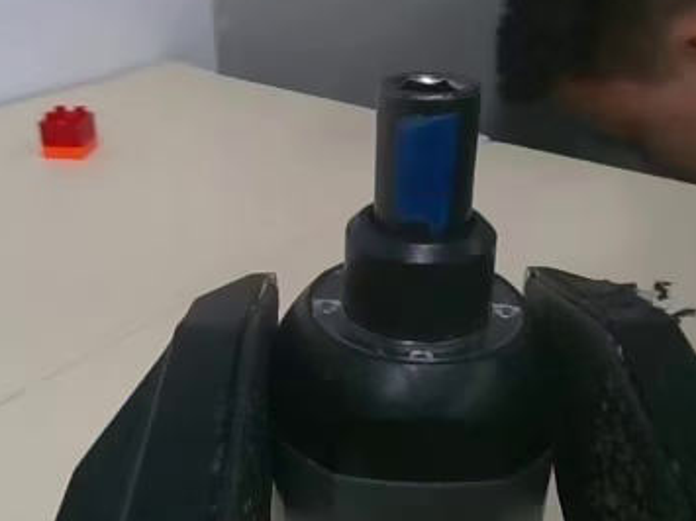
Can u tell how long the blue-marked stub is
1.1 cm
